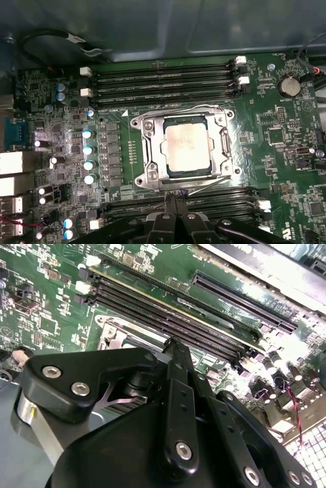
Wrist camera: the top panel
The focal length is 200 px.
Operator: How far away does the surface at (135,52) sit from the point where this was shot in centimetres? Digits only.
Robot: 19.7
Operator: The motherboard at pixel (285,137) is how far from the camera in centimetres? Digits only.
Robot: 20.5
Operator: Straight-line distance, the cpu at pixel (185,146) to the motherboard at pixel (285,137) in centimetres? Digits only.
Robot: 10.5
Operator: I need to know which of the cpu at pixel (185,146) and the surface at (126,233) is farther from the camera.
Robot: cpu at pixel (185,146)
Operator: Along the viewing direction, how far away is the surface at (265,115) in centimetres? Digits only.
Robot: 20.6
Operator: depth from camera for the surface at (281,215)
(Unit: centimetres) Digits only.
Robot: 19.4
Operator: Estimate the distance between the camera and the surface at (283,156). (Unit: centimetres) Digits only.
Robot: 20.2
Operator: Can you tell how far the surface at (8,221) is from the camera in centimetres? Digits only.
Robot: 16.7
